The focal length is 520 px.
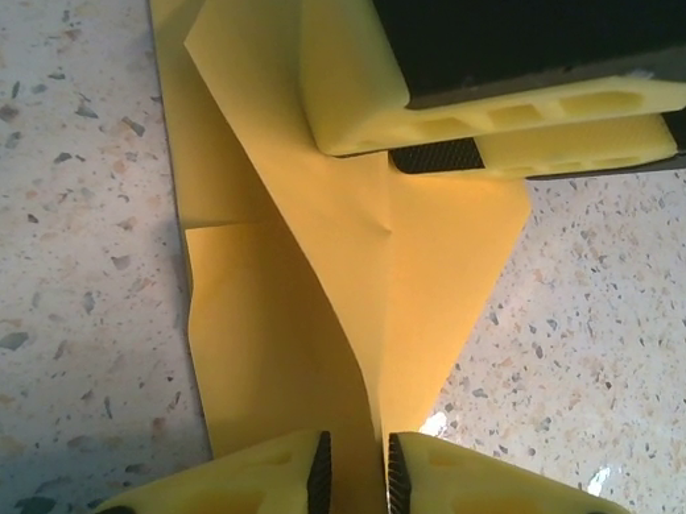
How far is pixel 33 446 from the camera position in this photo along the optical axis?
8.2 centimetres

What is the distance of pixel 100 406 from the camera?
0.09m

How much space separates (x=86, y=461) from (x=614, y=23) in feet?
0.32

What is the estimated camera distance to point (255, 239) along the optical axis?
103mm

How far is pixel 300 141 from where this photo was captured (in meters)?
0.10

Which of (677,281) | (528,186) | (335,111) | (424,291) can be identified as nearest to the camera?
(335,111)

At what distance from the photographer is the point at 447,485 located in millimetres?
68

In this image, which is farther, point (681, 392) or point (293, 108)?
point (681, 392)

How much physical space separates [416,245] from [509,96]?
0.06m

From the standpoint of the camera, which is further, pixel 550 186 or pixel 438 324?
pixel 550 186

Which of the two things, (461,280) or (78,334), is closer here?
(78,334)

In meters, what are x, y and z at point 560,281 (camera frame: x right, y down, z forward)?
(0.062, 0.007, 0.144)

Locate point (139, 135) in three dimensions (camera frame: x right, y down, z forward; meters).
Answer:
(-0.040, -0.024, 0.102)

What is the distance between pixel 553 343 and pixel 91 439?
0.11m

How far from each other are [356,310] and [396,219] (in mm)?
31

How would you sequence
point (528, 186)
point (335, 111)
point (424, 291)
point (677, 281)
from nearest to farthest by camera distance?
point (335, 111) < point (424, 291) < point (528, 186) < point (677, 281)

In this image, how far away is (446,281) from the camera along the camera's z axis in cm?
12.6

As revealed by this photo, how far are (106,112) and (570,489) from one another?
4.02 inches

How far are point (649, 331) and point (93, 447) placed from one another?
156 millimetres

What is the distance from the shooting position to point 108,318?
0.09 metres

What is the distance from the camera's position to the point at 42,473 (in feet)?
0.27

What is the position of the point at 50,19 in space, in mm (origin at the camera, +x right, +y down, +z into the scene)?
(-56, -46, 100)

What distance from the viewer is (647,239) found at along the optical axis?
16.8 centimetres
